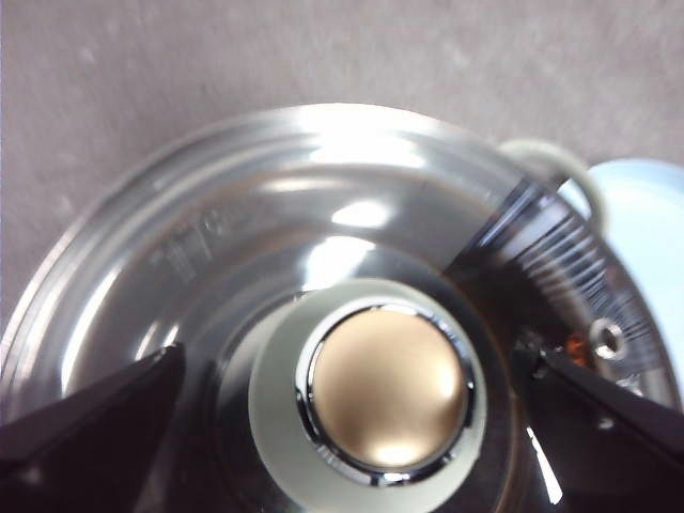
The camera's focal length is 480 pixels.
[request] what depth is the knob seen at column 390, row 390 at
[A] 17 centimeters
[B] 5 centimeters
[C] 7 centimeters
[D] 11 centimeters
[reply] D
[request] Now determine: the point at column 305, row 267 or the point at column 498, row 36, which is farther from the camera?
[A] the point at column 305, row 267
[B] the point at column 498, row 36
[reply] B
[request] the depth at the point at column 357, row 440?
[A] 11 centimeters
[B] 7 centimeters
[C] 17 centimeters
[reply] A
[request] How far does the point at column 97, row 359 lie from the point of view of this shot?
[A] 10 centimeters
[B] 18 centimeters
[reply] B
[request] How far off is the point at column 453, row 17 from whoever took this picture?
[A] 21 centimeters
[B] 11 centimeters
[C] 43 centimeters
[reply] C
[request] dist the point at column 453, row 17 to the knob seen at column 390, row 390?
[A] 21 centimeters
[B] 41 centimeters
[reply] B
